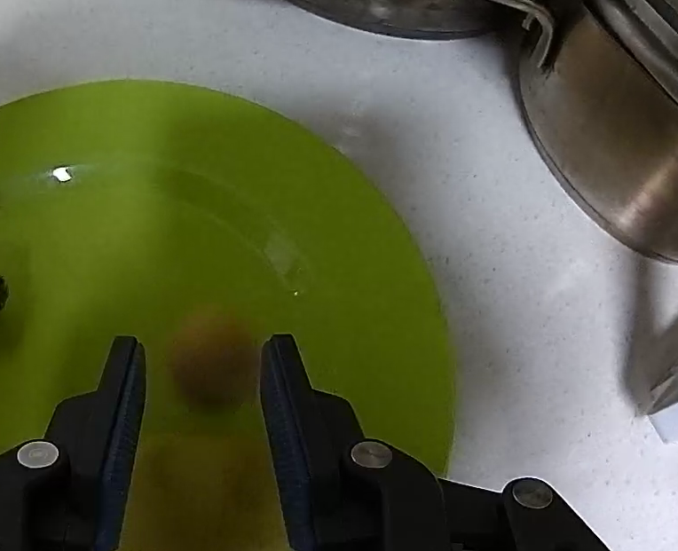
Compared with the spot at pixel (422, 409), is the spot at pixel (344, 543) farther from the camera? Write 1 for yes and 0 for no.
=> 0
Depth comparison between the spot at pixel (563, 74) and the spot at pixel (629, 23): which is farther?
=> the spot at pixel (563, 74)
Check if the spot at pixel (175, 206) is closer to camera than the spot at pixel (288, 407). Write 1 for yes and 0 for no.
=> 0
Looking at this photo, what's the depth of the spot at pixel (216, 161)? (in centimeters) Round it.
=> 19 centimeters
